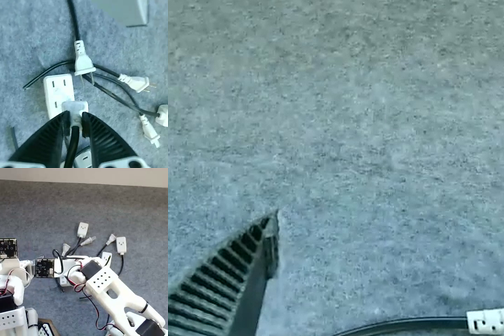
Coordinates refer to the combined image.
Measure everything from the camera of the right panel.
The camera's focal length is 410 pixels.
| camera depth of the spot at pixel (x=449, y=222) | 8.8 in |
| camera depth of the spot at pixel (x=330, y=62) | 11.0 in |
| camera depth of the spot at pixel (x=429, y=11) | 11.6 in |
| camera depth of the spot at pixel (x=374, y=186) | 9.3 in |
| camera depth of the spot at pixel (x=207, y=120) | 10.4 in |
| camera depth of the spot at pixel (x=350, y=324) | 8.0 in |
